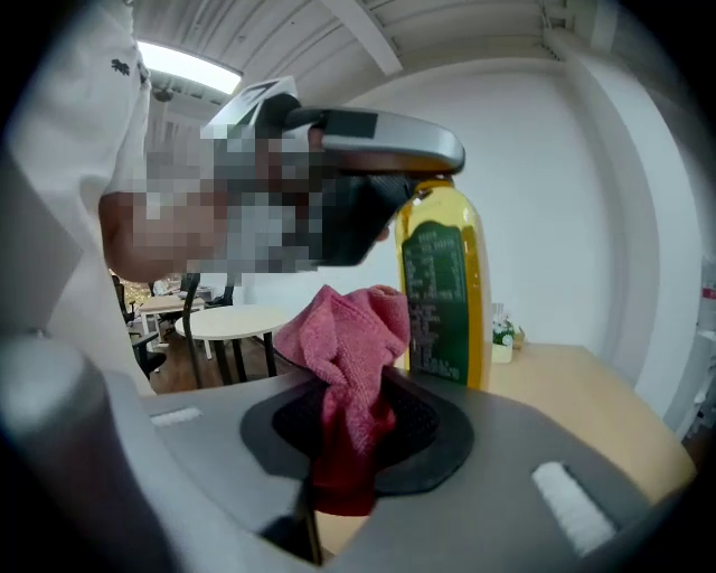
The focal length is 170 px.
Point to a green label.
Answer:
(437,297)

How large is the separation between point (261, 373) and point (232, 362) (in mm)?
543

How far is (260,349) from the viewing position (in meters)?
2.208

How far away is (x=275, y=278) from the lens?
1.817 m

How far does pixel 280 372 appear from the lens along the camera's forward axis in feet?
5.594

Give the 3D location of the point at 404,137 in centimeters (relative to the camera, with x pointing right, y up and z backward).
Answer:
(2.6, 8.5, -7.8)

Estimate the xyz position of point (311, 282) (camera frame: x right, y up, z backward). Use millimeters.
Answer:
(-430, 8, -1462)

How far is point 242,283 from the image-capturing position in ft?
8.095

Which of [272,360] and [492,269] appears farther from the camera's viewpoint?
[272,360]

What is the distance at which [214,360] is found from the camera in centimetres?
171.9

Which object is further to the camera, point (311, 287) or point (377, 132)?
point (311, 287)

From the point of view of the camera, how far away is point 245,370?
1.652m

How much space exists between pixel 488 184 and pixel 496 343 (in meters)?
0.790

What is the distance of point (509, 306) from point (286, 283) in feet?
5.975

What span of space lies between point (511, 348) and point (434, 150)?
75.4cm

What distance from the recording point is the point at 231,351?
79.63 inches

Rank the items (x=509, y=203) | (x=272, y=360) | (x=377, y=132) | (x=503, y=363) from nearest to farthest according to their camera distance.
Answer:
(x=377, y=132), (x=503, y=363), (x=509, y=203), (x=272, y=360)

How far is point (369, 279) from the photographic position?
3.701ft

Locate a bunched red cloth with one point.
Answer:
(349, 359)
